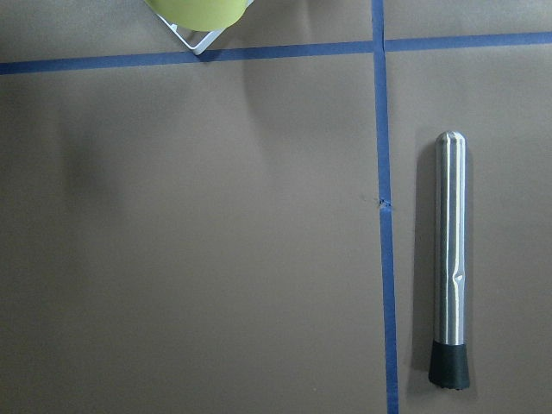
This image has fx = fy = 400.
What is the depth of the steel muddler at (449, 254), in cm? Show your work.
True size ≈ 21.4 cm
Edges: (449, 132), (449, 388)
Apparent size = 388 - 132 = 256 px
Distance = focal length * true size / apparent size = 400 * 21.4 / 256 = 33.4 cm
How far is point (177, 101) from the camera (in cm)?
34.3
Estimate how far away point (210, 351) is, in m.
0.35
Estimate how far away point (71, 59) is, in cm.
34.3
